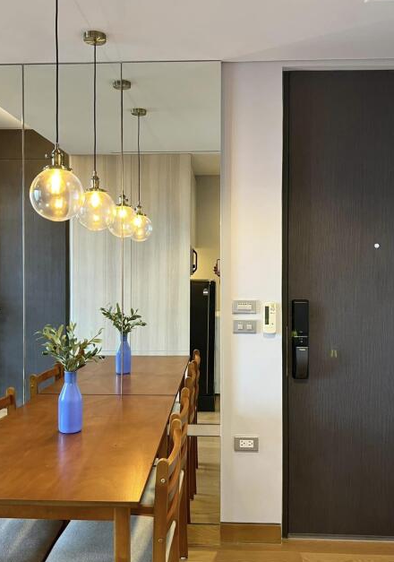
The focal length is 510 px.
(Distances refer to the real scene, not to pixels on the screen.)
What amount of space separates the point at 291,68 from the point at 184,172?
0.80 metres

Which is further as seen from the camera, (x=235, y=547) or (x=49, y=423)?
(x=235, y=547)

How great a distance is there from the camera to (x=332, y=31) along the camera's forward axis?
7.76 ft

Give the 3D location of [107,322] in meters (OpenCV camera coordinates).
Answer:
(-0.50, 0.23, 2.89)

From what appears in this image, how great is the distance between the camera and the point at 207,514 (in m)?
2.83

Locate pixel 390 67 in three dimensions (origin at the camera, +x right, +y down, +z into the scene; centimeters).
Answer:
(104, -115, 275)

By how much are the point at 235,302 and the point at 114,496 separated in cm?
146

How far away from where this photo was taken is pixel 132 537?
173 centimetres

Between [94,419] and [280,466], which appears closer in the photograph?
[94,419]

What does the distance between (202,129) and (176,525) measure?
1948 millimetres

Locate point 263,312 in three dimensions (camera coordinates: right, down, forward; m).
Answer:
(0.36, 0.17, 2.76)

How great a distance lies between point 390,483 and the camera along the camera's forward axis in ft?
9.09

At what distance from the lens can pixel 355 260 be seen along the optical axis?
2779 mm

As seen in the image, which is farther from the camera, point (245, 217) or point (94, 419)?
point (245, 217)

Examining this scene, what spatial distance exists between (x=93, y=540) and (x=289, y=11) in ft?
7.18

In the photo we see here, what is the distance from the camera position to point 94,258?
2.88 meters

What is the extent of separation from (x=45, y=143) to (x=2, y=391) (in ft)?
4.66

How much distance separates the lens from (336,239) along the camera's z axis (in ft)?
9.13

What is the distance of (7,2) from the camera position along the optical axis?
2066mm

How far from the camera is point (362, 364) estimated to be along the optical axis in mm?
2783

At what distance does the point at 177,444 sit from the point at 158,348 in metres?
1.20
